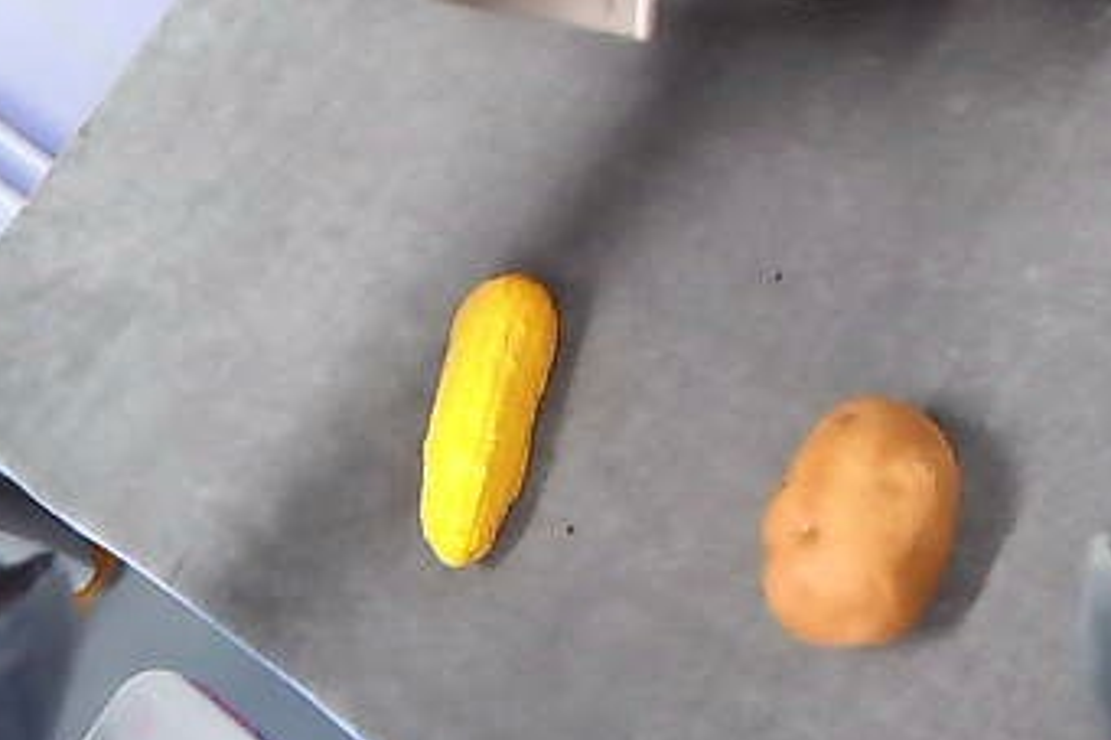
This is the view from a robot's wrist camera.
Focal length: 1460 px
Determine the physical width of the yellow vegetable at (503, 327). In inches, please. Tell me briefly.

The estimated width of the yellow vegetable at (503, 327) is 1.7 in.

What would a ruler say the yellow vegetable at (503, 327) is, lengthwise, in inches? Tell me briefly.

The physical length of the yellow vegetable at (503, 327) comes to roughly 5.1 in.

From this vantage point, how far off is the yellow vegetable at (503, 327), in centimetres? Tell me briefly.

Along the camera's viewing axis, the yellow vegetable at (503, 327) is 64.5 cm out.

